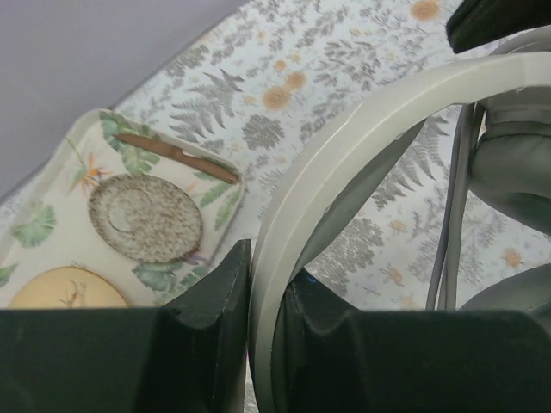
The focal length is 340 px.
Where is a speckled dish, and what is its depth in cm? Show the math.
Pixel: (142, 214)
Edge pixels: (90, 218), (201, 218)
Size in pixels = 201 - 90 = 111 px
True size ≈ 15.9 cm
Depth = focal length * true size / size in pixels = 340 * 15.9 / 111 = 48.7 cm
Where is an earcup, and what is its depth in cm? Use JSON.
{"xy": [511, 159], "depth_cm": 12.4}
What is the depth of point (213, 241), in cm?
45.3
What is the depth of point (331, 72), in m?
0.50
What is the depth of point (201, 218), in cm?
46.3
